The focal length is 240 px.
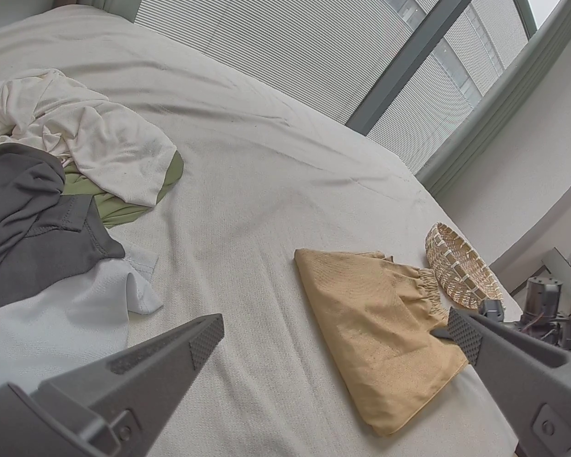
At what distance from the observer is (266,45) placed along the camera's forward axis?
95.4 centimetres

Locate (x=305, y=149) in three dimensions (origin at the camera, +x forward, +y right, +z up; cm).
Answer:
(63.0, 5.1, 21.5)

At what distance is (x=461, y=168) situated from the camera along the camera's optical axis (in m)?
1.59

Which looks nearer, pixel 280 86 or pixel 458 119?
pixel 280 86

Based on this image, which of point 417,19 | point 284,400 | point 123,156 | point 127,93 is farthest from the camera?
point 417,19

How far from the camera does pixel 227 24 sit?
848mm

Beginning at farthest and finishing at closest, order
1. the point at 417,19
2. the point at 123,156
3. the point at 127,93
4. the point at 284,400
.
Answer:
the point at 417,19
the point at 127,93
the point at 123,156
the point at 284,400

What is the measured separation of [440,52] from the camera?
97.3 cm

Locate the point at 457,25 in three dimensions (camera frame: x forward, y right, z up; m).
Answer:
(0.839, 0.961, 1.184)

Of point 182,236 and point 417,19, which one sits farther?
point 417,19

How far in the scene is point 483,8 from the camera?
0.74 m

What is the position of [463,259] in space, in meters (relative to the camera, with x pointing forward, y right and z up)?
(0.611, 0.543, -0.113)

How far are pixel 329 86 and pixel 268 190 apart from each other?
108.1cm

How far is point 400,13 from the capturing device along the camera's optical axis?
88.0cm

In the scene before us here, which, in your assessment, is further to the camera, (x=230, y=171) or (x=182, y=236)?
(x=230, y=171)

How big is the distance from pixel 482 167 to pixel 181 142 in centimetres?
214.1

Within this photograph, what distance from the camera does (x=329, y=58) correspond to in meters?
1.06

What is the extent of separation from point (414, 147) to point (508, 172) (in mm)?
852

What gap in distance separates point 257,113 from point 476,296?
2.417ft

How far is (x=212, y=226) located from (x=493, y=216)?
6.767ft

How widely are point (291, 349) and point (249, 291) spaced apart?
80 mm

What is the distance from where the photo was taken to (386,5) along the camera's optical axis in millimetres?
844

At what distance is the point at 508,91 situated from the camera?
3.526ft
